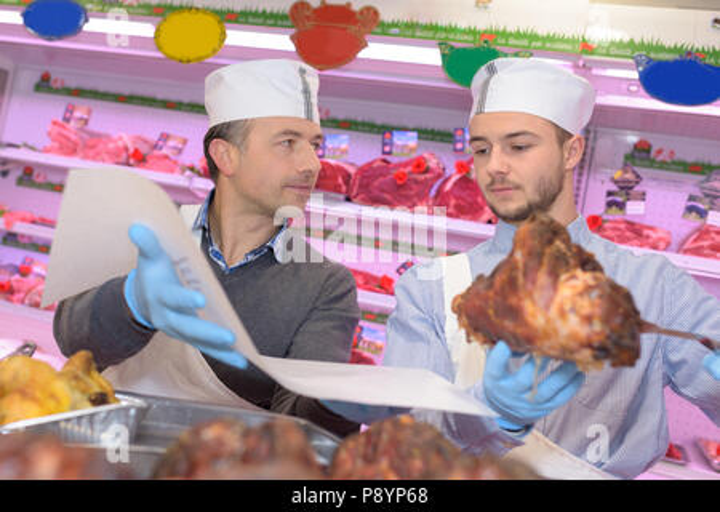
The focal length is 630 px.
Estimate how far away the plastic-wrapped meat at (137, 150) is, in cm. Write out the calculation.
Edge pixels: (118, 141), (153, 141)
Actual size: about 23.5 cm
Size in the image = 153 - 118 = 35 px
Depth = focal length * actual size / size in the image = 630 * 23.5 / 35 = 423.0 cm
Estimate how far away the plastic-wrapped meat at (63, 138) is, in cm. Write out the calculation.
Edge pixels: (46, 135), (83, 142)
Actual size: about 25.5 cm
Size in the image = sqrt((83 - 46)^2 + (142 - 135)^2) = 38 px
Depth = focal length * actual size / size in the image = 630 * 25.5 / 38 = 422.8 cm
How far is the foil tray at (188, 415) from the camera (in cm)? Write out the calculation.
Edge pixels: (140, 420), (336, 447)
Actual size: about 28.2 cm
Size in the image = sqrt((336 - 140)^2 + (447 - 420)^2) = 198 px
Depth = focal length * actual size / size in the image = 630 * 28.2 / 198 = 89.7 cm
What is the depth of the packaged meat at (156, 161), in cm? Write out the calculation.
Edge pixels: (138, 164), (180, 173)
Actual size: about 27.8 cm
Size in the image = sqrt((180 - 138)^2 + (173 - 164)^2) = 43 px
Depth = focal length * actual size / size in the image = 630 * 27.8 / 43 = 407.3 cm
